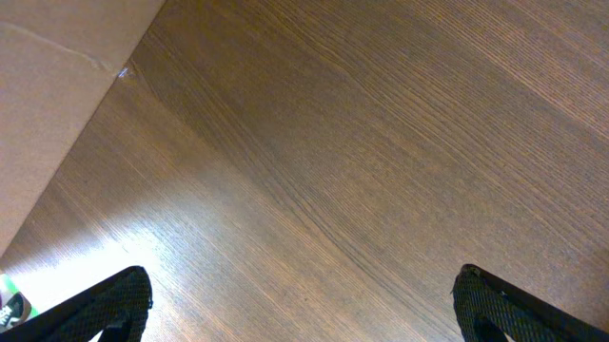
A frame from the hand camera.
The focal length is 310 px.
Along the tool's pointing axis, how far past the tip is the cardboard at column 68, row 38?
That'd be 322mm.
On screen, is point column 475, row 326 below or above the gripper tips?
In the picture, point column 475, row 326 is below the gripper tips.
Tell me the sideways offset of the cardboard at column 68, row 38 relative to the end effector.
Estimate: 281mm left.
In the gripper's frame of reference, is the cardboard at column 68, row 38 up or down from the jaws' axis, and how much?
Target offset 55mm up.
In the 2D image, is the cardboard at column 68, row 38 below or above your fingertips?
In the 2D image, the cardboard at column 68, row 38 is above the fingertips.
